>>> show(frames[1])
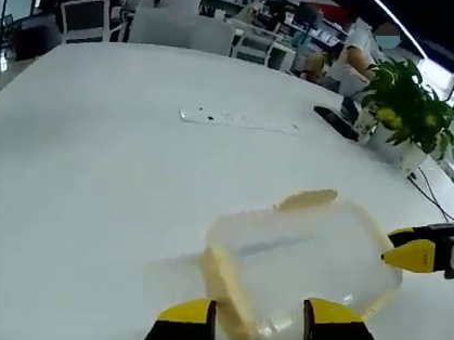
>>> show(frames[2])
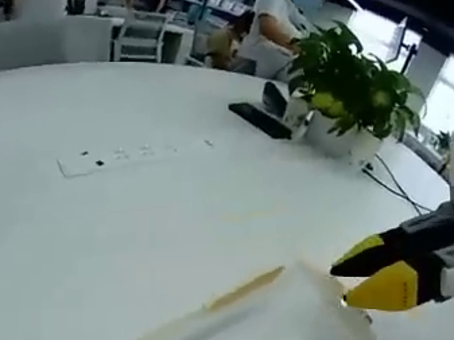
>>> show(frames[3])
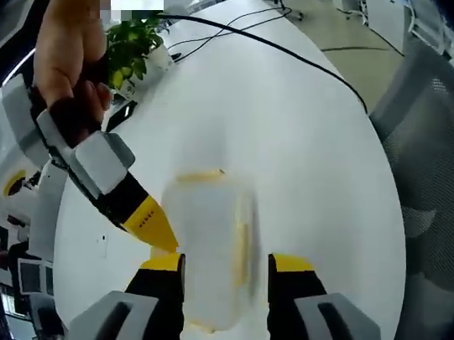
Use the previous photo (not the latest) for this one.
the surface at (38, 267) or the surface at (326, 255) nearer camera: the surface at (38, 267)
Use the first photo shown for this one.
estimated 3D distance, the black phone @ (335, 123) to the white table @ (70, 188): 69 centimeters
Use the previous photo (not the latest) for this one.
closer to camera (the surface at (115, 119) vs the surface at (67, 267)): the surface at (67, 267)
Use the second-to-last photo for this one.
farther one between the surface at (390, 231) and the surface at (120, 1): the surface at (120, 1)
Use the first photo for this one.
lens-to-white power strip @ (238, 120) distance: 44 centimeters
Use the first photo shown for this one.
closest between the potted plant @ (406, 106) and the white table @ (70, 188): the white table
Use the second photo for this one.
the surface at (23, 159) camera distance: 33 centimeters
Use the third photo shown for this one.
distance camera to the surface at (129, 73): 45 centimeters
